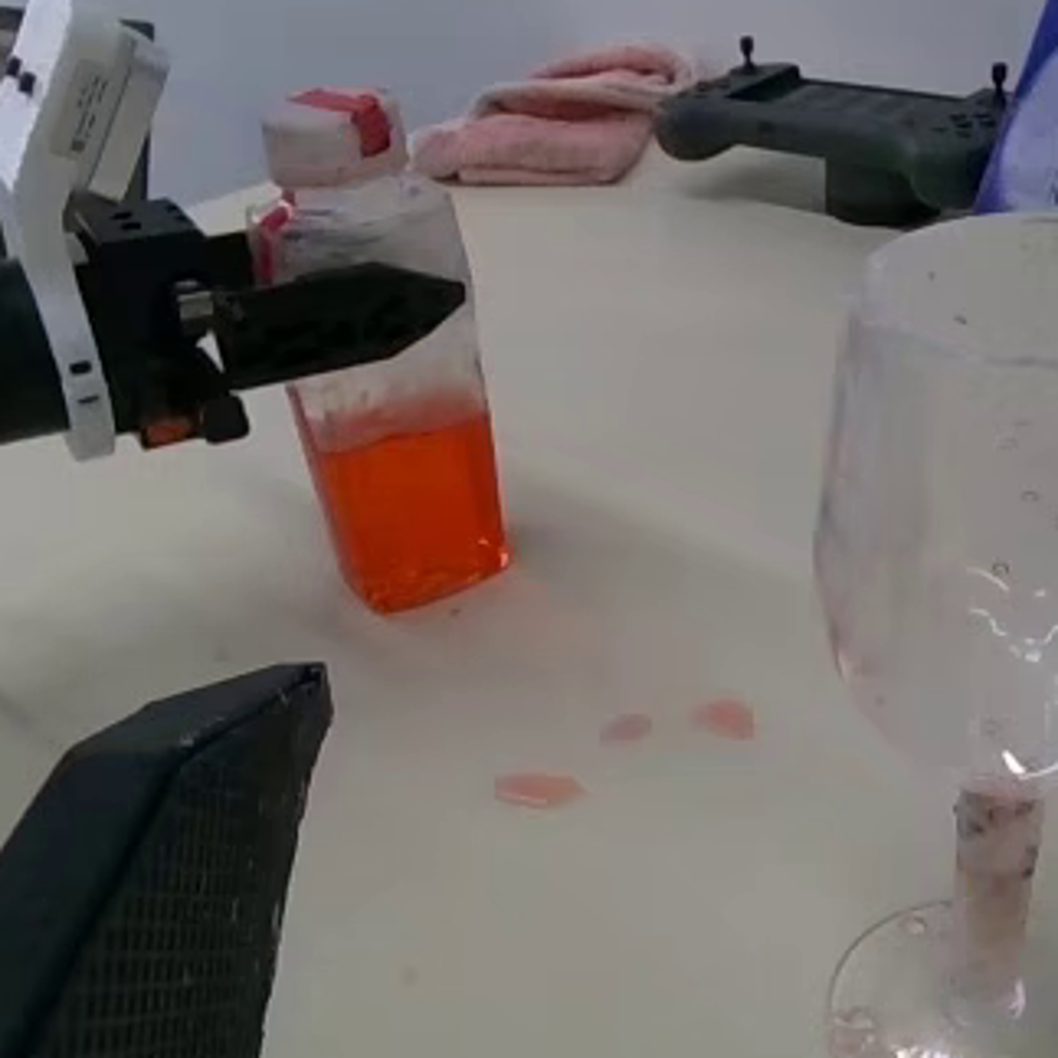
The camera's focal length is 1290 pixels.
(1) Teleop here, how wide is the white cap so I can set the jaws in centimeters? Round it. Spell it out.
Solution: four centimetres
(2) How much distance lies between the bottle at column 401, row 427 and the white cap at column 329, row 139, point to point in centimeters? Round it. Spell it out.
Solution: nine centimetres
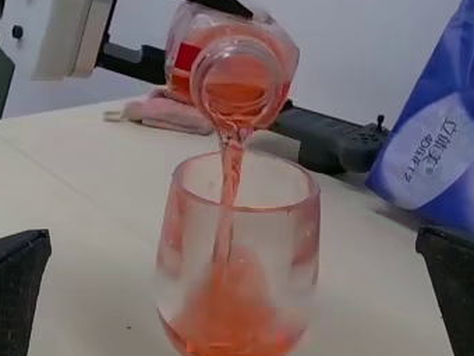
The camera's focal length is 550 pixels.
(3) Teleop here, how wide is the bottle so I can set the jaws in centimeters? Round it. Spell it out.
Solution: six centimetres
